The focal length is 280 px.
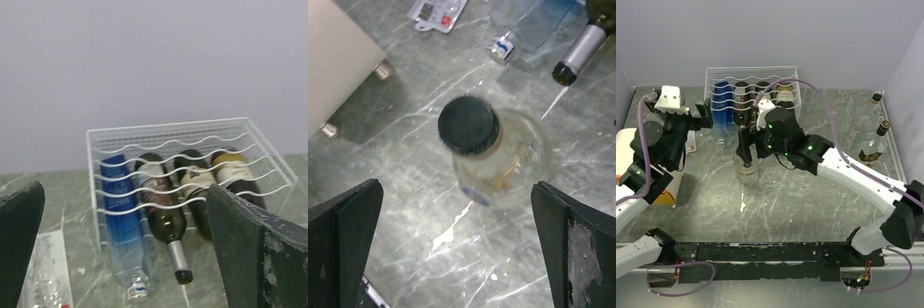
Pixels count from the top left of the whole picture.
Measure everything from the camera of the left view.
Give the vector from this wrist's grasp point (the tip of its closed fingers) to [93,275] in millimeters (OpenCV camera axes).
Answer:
(-94, 203, 350)

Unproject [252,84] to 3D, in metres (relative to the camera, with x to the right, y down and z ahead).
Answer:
(0.222, -0.155, 0.637)

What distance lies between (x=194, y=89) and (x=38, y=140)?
37.6cm

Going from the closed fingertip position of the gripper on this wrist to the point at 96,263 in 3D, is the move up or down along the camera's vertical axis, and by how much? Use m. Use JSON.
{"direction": "down", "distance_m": 0.189}

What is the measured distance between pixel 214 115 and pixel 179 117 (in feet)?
0.282

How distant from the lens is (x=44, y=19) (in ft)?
1.560

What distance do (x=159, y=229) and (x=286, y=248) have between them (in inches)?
18.17

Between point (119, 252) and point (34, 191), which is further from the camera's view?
point (119, 252)

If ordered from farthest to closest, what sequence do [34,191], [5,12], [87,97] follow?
[87,97] > [5,12] > [34,191]

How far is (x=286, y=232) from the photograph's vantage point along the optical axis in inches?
3.38

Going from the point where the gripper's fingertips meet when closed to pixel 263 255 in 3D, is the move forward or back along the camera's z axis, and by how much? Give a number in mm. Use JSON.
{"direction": "back", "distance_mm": 61}

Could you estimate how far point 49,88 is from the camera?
558 mm

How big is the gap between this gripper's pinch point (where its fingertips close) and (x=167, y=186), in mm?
425

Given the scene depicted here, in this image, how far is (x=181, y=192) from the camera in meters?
0.577

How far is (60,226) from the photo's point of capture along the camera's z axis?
1.862 ft

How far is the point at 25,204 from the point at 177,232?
0.430 meters

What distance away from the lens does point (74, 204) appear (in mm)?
612

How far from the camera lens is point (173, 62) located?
57.1 cm

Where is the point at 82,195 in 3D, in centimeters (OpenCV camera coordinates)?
(-16.6, 9.8, 63.6)

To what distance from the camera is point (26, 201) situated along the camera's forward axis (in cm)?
12.0

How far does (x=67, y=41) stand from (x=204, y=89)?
30.6 cm

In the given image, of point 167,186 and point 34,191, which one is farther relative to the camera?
point 167,186

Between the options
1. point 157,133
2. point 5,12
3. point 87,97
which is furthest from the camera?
point 157,133

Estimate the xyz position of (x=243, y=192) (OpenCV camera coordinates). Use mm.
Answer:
(181, 79, 574)

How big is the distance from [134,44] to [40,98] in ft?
0.734

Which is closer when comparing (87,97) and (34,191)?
(34,191)

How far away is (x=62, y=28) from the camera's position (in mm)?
491
